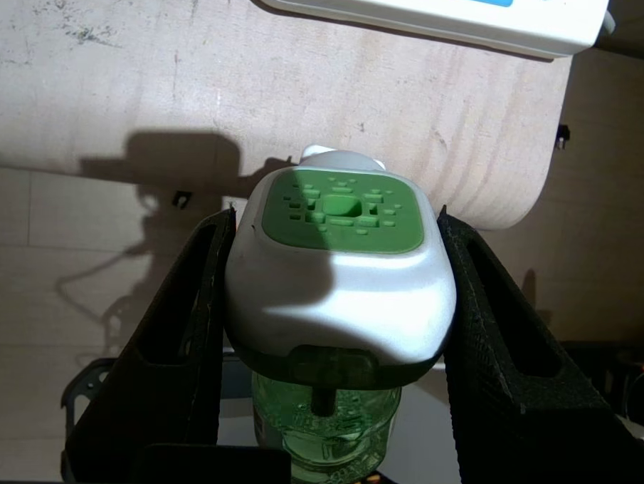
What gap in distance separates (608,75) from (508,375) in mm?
1381

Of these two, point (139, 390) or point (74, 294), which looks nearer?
point (139, 390)

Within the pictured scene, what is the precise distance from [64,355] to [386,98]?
95.9 cm

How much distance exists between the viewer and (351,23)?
0.750 ft

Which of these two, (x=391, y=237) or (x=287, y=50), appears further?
(x=287, y=50)

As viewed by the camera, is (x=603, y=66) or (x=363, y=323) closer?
(x=363, y=323)

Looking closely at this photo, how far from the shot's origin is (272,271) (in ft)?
0.285

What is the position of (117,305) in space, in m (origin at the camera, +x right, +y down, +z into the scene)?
(-0.432, 0.134, 0.956)

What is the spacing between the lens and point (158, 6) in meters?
0.202

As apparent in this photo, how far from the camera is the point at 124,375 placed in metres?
0.071

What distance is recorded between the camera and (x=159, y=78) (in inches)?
8.14

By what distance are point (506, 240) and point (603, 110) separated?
41.1 centimetres

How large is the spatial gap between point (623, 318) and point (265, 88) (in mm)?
1436

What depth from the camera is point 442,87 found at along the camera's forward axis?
0.819ft

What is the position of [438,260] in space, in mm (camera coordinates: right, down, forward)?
(23, 4, 92)

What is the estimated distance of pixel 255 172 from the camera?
0.764 ft

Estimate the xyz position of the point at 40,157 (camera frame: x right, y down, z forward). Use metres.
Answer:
(-0.133, -0.040, 0.211)

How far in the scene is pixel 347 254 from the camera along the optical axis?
87 mm

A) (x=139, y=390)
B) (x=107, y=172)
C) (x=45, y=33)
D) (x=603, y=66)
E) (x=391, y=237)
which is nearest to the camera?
(x=139, y=390)

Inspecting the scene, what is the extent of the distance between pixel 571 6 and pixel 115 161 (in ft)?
0.761

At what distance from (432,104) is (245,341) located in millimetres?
198

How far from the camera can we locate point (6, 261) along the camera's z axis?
877 millimetres

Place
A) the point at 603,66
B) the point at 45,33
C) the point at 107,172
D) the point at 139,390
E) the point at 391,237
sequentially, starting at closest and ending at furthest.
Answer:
the point at 139,390 → the point at 391,237 → the point at 45,33 → the point at 107,172 → the point at 603,66
